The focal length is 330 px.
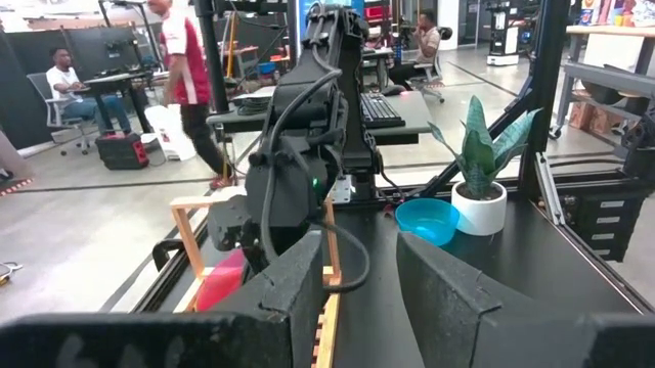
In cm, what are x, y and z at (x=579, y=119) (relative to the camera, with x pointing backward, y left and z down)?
(-331.4, -252.0, -69.3)

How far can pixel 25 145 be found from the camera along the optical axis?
172.49 inches

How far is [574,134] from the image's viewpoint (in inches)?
129.32

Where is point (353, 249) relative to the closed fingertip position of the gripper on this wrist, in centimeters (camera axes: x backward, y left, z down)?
(-52.0, -3.4, 10.0)

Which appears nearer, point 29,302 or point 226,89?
point 226,89

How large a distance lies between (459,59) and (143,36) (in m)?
4.726

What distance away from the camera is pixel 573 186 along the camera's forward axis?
2.362 feet

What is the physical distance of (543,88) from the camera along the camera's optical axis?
604 millimetres

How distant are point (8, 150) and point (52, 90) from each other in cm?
105.3

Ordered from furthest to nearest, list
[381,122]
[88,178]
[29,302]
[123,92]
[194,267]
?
1. [123,92]
2. [88,178]
3. [29,302]
4. [381,122]
5. [194,267]

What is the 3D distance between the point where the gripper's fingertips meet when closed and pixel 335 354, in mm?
385

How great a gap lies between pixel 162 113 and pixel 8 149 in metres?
1.677

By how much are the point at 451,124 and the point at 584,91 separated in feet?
3.943

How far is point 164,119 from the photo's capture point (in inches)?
140.91

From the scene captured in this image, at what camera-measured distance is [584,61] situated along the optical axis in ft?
9.140

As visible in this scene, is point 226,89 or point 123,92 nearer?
point 226,89

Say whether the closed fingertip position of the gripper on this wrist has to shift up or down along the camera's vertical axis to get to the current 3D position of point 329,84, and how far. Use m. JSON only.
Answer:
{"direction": "up", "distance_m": 0.127}

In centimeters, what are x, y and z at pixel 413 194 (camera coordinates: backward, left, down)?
(-75.9, -19.1, 1.7)

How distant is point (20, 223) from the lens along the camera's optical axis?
2.801 metres

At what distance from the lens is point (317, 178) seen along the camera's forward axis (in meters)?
0.300

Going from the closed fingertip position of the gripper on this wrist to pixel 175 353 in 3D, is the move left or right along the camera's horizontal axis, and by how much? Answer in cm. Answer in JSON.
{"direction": "left", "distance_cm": 2.7}

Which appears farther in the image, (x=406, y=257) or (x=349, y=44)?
(x=349, y=44)

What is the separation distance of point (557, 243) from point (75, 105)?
5.356 m

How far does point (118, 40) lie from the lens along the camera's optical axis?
12.416 feet

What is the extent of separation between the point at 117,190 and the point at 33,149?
94.32 inches

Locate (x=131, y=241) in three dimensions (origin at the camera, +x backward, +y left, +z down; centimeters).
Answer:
(-235.8, 142.7, 38.9)

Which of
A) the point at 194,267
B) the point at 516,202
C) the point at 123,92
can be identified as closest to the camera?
the point at 194,267
